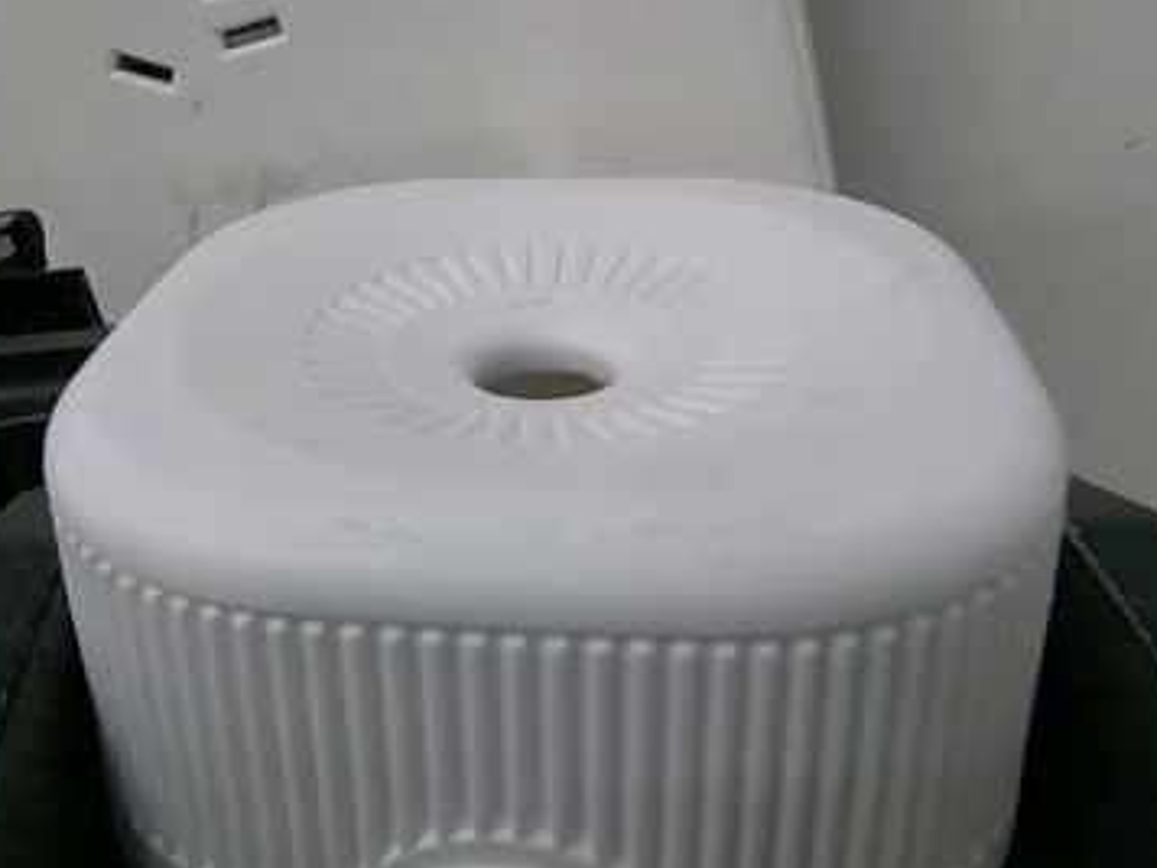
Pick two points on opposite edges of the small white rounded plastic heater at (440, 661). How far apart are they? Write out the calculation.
Actual span ≈ 5.0 cm
Edges: (86, 661), (1035, 661)
Span in pixels = 1035 - 86 = 949 px
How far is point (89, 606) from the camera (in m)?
0.07
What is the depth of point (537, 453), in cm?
6.6
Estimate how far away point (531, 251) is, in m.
0.09
